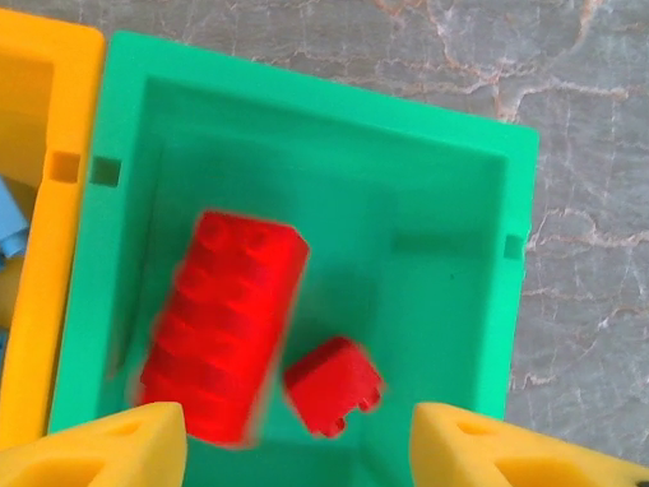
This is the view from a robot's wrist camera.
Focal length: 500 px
Input: Judging by depth only, is the spot at (74,74) nearer to the viewer than the spot at (529,196)?
1. No
2. Yes
Output: 2
Input: Judging by depth only, is the spot at (19,55) nearer to the viewer than the spot at (605,409)?
1. No
2. Yes
Output: 2
Input: Judging by depth only, is the spot at (557,428) nearer to the viewer than the spot at (335,426)?
1. No
2. Yes
Output: 1
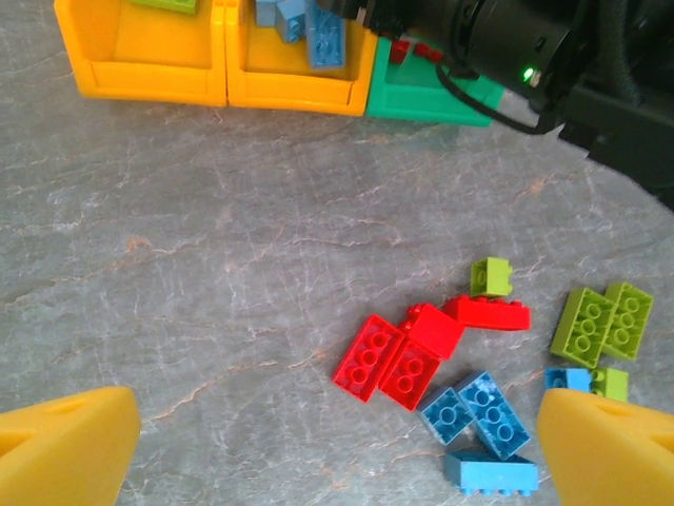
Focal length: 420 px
Input: Judging by depth only, is the spot at (574,144) nearer to the viewer than the spot at (185,42)?
1. No
2. Yes
Output: 2
Input: Judging by depth only, is the spot at (214,23) nearer to the viewer than the spot at (153,18)?
1. No
2. Yes
Output: 2
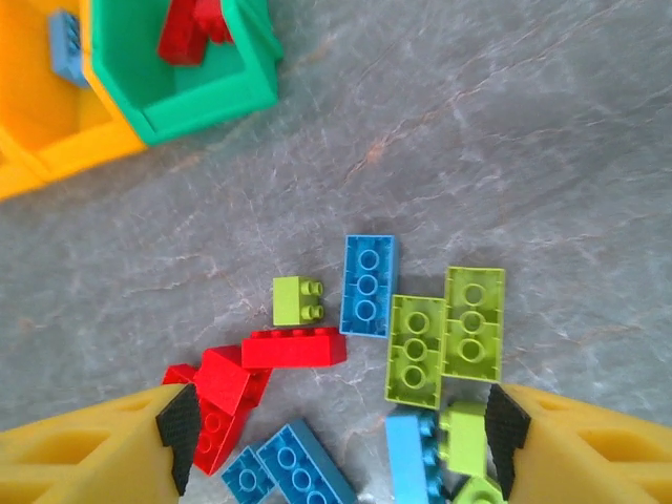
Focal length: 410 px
Input: Judging by depth only, is the spot at (234,79) nearer to the viewer than the spot at (467,316)?
1. Yes
2. No
Output: 2
Input: Judging by depth only, is the spot at (246,134) nearer to the viewer than the spot at (601,120)?
1. Yes
2. No
Output: 2
